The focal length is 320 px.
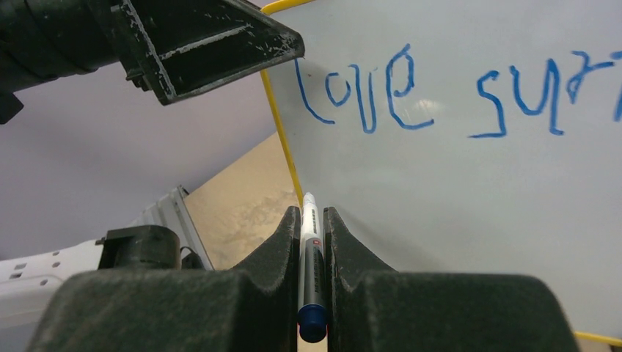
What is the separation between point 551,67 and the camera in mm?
170

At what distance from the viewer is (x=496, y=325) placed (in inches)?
1.37

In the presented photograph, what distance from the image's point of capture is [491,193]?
21.8 centimetres

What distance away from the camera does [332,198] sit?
0.915 feet

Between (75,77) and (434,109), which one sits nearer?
(434,109)

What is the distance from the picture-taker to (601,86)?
0.17m

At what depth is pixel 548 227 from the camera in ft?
0.70

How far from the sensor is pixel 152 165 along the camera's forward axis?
0.59m

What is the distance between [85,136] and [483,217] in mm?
582

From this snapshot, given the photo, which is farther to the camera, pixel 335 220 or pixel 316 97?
pixel 316 97

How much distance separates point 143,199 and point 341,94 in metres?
0.53

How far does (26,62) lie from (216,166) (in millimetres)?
477

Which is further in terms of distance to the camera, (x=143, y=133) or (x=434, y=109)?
(x=143, y=133)

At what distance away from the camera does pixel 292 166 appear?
11.04 inches

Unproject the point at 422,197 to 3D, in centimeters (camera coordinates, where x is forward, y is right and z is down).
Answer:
(24.3, 8.0, 1.3)

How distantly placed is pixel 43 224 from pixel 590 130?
73.1 cm

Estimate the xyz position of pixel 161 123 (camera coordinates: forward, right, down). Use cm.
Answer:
(56.3, -27.8, -10.1)
